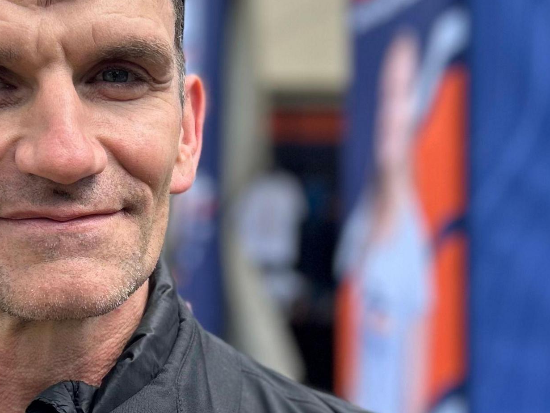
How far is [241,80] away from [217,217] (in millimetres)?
885

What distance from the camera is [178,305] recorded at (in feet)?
4.61

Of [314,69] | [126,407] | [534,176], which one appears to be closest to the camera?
[126,407]

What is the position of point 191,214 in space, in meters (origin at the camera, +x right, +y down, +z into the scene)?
(-0.57, 0.05, 8.42)

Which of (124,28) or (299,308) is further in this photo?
(299,308)

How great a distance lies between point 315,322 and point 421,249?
6.53 m

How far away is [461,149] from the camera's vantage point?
3.47 m

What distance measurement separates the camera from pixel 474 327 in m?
3.43

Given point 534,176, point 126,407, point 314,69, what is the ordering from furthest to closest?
1. point 314,69
2. point 534,176
3. point 126,407

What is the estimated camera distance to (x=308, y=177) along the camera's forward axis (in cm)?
1056

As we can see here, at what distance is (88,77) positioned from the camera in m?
1.33

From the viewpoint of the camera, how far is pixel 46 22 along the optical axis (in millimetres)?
1280

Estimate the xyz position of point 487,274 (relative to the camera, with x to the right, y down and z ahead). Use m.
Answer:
(0.56, 0.18, 3.44)

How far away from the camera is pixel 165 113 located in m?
1.38

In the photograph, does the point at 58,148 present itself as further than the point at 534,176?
No

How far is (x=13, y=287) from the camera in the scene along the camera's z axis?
1307 millimetres

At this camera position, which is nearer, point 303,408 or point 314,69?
point 303,408

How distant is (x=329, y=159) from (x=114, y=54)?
9258 millimetres

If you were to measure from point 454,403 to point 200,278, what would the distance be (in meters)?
4.63

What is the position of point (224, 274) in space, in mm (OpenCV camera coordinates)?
(-327, 430, 7901)

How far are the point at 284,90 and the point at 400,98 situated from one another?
256 inches

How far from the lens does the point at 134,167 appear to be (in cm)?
134

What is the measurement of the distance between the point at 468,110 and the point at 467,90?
5cm
